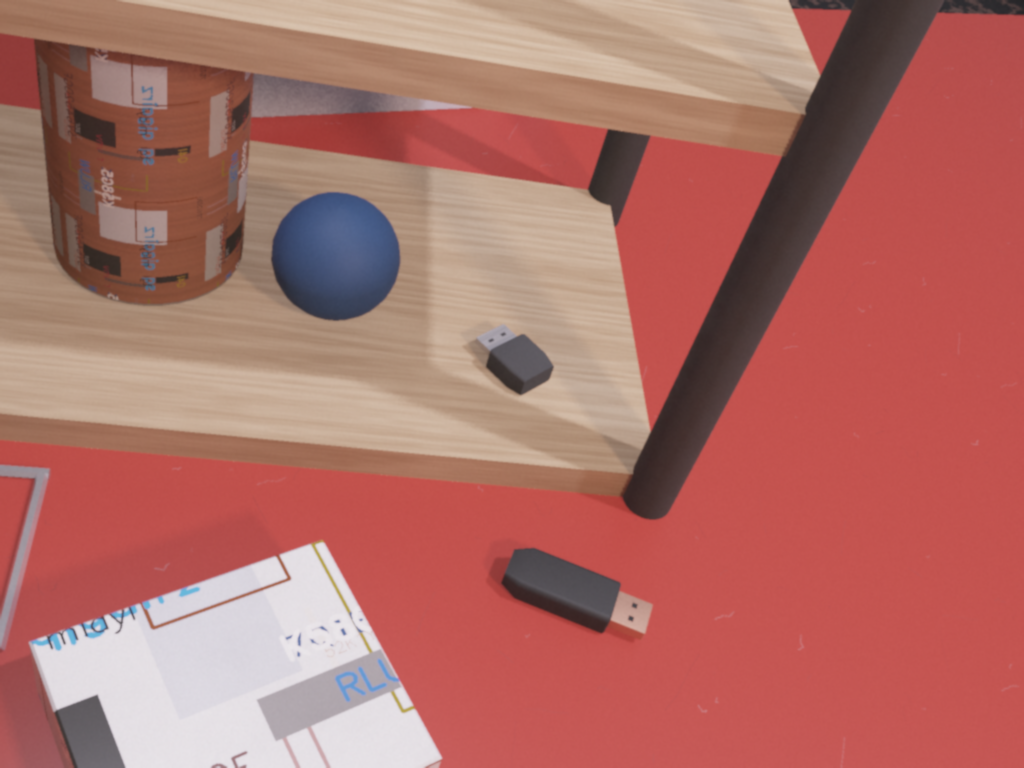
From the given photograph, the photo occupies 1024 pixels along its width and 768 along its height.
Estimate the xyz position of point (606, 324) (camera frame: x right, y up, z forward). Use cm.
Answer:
(3.7, 2.3, 44.8)

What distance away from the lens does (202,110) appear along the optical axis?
0.35 m

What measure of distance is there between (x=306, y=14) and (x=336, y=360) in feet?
0.51

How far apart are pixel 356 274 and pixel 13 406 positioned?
11.7 cm

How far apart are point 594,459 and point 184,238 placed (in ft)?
0.52

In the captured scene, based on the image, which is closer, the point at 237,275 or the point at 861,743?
the point at 861,743

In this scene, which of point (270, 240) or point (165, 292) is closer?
point (165, 292)

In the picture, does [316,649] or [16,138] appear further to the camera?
[16,138]

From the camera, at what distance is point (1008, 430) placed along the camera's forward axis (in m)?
0.48

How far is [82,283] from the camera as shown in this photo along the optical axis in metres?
0.39

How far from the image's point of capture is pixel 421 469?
1.279 feet

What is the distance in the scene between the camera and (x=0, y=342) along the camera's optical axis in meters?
0.38

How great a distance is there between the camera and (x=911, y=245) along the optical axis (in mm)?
556

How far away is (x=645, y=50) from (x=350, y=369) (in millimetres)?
163

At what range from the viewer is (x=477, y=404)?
0.40 m

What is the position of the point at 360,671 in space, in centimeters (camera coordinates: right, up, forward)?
(-4.1, -7.8, 30.8)

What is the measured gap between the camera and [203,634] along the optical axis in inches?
12.02
